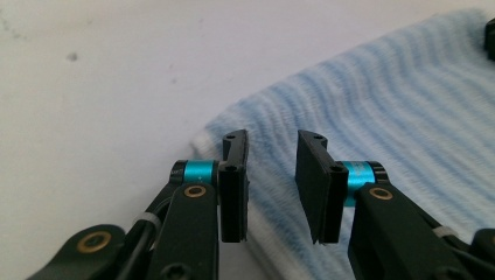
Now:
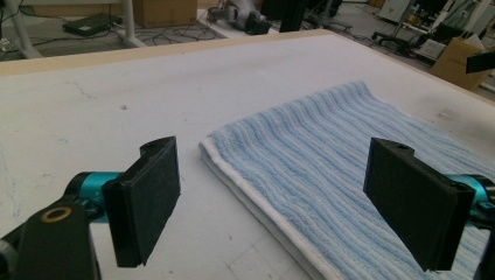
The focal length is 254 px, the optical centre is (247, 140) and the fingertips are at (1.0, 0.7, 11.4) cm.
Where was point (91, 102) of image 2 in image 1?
[19, 45]
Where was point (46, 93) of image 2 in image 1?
out of view
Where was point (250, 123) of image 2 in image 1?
[286, 95]
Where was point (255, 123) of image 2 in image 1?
[295, 95]
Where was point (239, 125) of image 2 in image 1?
[267, 101]
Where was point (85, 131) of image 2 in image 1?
[0, 101]
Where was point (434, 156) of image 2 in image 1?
out of view
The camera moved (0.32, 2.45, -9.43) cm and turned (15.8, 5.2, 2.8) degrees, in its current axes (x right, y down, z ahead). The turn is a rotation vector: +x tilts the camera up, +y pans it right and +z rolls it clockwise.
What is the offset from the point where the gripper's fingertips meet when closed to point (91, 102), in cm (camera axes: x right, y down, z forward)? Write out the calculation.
In image 1: (19, 45)
Lens distortion: small
With the camera's turn undone = (19, 45) rotated by (-15.8, -5.2, -2.8) degrees = (-14, 126)
Disparity in x = -14 - 91 = -105 px
Pixels from centre = -14 - 247 = -261 px
Depth = (focal length * move right - pixels from centre * move ahead) / disparity = (254 * 0.32 - (-261) * (-9.43)) / (-105) = (81.28 - 2461.23) / (-105) = -2379.95 / (-105) = 22.7 cm
Right of the camera ≈ -14.1 cm
Down from the camera ≈ -3.4 cm
From the fingertips = (right, down, depth) - fingertips = (-14.1, -3.4, 22.7) - (1.0, 0.7, 11.4) = (-15.1, -4.1, 11.3) cm
Is that point where the fingertips would close? no
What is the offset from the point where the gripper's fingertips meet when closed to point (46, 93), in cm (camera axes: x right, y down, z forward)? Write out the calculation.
In image 1: out of view, so can't triangulate
Depth by eye ≈ 23.1 cm
Right of the camera ≈ -18.5 cm
Down from the camera ≈ -4.2 cm
From the fingertips = (right, down, depth) - fingertips = (-18.5, -4.2, 23.1) - (1.0, 0.7, 11.4) = (-19.5, -4.9, 11.7) cm
Is that point where the fingertips would close? no
